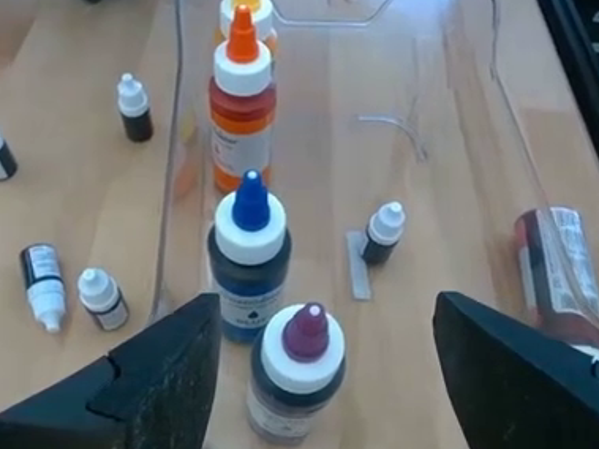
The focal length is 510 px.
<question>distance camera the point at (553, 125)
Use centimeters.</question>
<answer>39 centimeters.</answer>
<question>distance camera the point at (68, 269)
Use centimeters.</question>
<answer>28 centimeters.</answer>
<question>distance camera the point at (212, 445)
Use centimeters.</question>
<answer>24 centimeters.</answer>
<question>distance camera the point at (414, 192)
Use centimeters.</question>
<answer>34 centimeters.</answer>
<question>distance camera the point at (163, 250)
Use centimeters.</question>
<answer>29 centimeters.</answer>
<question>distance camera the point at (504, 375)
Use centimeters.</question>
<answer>8 centimeters.</answer>
